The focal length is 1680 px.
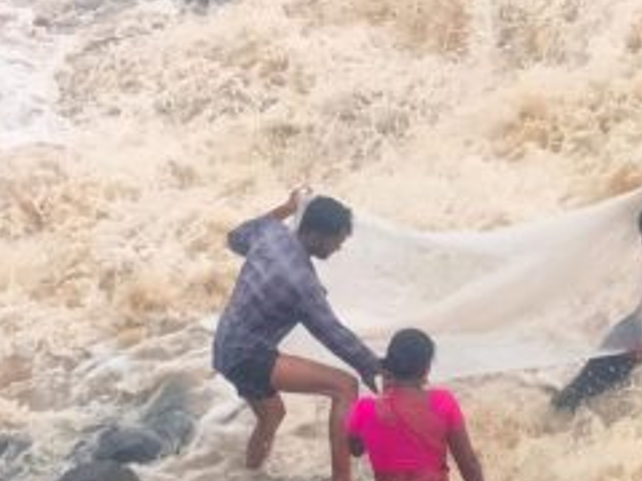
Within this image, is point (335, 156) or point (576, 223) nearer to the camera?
point (576, 223)

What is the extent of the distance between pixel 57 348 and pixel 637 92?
138 inches

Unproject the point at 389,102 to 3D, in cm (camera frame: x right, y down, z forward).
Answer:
(42, -86, 1055)

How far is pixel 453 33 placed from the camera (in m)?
11.1

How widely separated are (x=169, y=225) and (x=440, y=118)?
73.1 inches

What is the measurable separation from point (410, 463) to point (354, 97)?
570cm

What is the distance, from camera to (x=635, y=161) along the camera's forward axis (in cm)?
896

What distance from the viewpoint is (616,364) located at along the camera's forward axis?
6.88 metres

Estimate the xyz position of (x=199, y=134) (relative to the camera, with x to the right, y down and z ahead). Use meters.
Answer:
(-0.74, -0.66, 10.64)

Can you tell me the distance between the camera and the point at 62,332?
29.1 ft

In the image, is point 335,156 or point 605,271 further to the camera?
point 335,156

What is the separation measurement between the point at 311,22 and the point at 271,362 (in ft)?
18.4

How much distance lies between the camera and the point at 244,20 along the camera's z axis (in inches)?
466

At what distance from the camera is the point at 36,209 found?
10.0m

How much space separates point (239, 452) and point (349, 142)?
3257 millimetres

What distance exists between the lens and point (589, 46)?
33.6 feet

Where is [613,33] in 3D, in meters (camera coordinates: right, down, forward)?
(1.79, -1.27, 10.19)

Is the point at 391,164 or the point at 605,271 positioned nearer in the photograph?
the point at 605,271

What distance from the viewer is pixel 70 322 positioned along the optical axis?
8.97 metres

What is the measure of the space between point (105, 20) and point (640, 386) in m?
6.89

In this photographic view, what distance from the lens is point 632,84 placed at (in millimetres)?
9583
